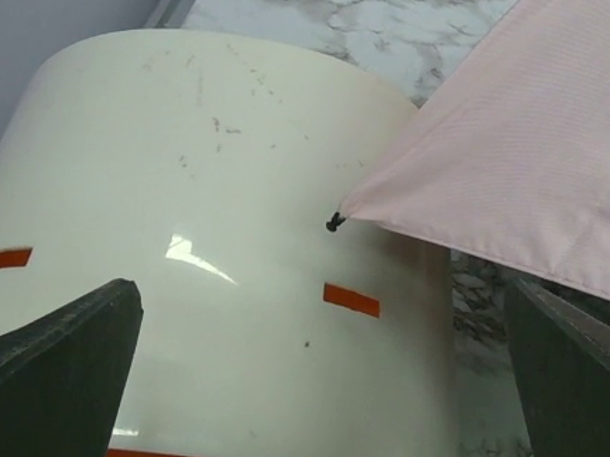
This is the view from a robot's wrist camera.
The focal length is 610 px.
Looking through the camera, the cream cylinder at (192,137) is about 0.218 metres away.
In the left-right direction, the cream cylinder is displaced from the claw by 0.048 metres left.
